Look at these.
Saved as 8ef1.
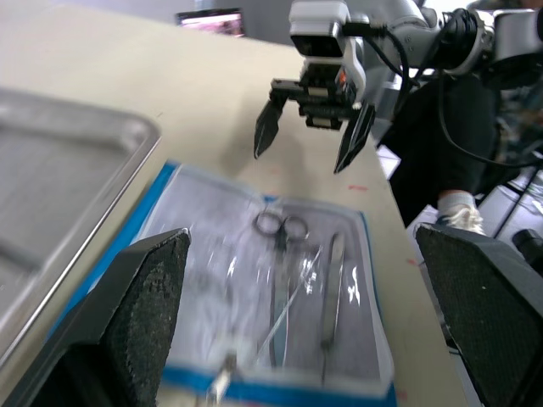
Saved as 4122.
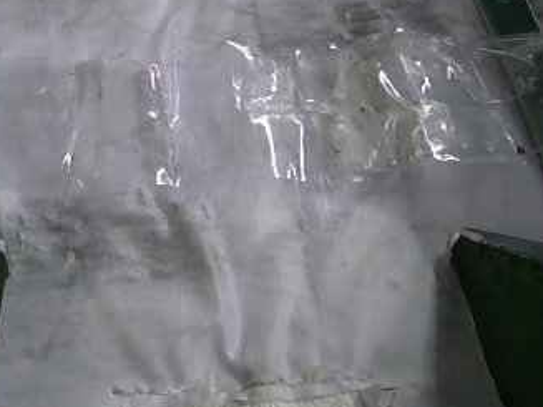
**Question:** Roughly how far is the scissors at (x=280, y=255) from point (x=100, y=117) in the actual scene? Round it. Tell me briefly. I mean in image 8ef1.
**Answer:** Straight line: 10 in.

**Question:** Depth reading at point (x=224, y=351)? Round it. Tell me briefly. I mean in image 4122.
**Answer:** About 4 in.

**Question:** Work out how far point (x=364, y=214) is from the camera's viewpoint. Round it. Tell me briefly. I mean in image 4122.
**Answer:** Its depth is about 4 in.

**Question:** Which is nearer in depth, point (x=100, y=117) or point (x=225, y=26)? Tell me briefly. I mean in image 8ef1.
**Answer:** Point (x=100, y=117) is closer.

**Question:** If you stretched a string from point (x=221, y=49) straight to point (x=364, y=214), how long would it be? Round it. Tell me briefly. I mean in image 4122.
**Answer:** That's roughly 2 in.

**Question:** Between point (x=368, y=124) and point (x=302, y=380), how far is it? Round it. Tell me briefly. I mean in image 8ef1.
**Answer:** ~8 in

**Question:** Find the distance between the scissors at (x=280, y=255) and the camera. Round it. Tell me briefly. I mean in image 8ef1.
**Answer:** Approximately 10 in.

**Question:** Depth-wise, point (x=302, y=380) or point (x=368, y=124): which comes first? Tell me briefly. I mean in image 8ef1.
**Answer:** That would be point (x=302, y=380).

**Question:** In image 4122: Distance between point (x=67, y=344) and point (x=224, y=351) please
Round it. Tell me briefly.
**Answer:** Approximately 1 in.

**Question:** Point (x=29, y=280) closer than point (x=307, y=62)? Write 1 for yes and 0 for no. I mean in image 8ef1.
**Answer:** 1

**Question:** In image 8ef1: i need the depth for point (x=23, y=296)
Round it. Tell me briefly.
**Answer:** Roughly 8 in.

